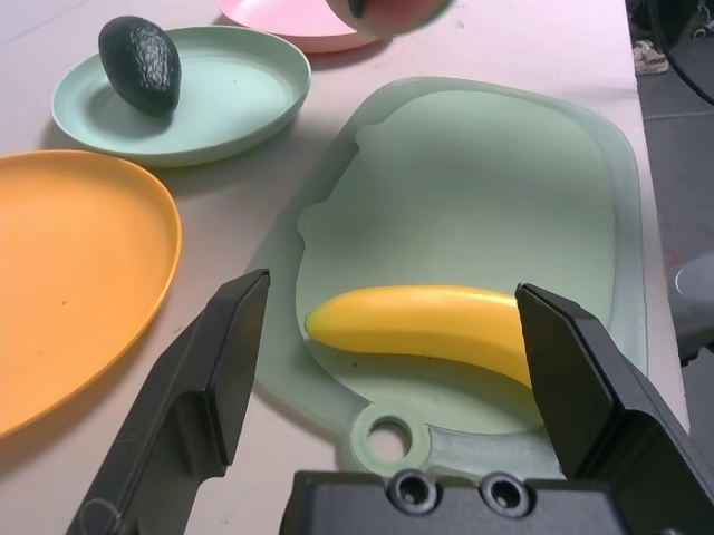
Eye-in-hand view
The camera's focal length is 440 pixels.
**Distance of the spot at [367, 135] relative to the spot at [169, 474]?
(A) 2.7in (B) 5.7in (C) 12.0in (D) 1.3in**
C

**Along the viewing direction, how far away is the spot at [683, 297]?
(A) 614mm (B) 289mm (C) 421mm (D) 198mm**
C

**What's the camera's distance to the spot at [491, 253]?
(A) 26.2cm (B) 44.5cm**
A

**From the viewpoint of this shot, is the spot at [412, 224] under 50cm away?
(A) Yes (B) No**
A

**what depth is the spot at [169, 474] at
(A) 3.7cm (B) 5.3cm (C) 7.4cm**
C

